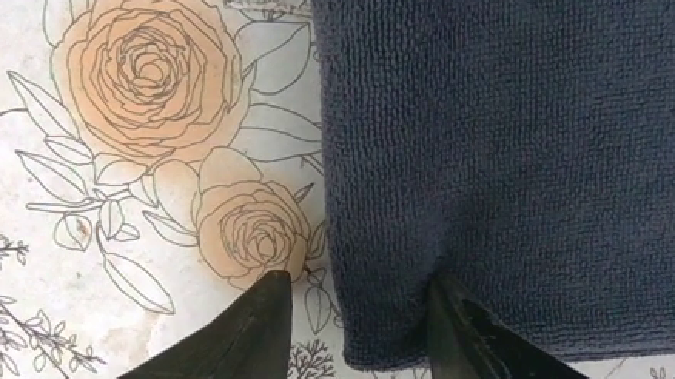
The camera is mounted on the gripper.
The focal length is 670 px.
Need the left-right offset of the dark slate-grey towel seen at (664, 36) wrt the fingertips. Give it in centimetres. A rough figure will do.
right 6

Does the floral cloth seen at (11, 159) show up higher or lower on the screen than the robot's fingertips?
Higher

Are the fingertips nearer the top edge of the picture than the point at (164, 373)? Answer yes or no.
Yes

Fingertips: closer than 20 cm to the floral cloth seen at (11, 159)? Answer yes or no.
Yes

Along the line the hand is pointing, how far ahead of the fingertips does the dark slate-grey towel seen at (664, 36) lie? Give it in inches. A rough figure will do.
1

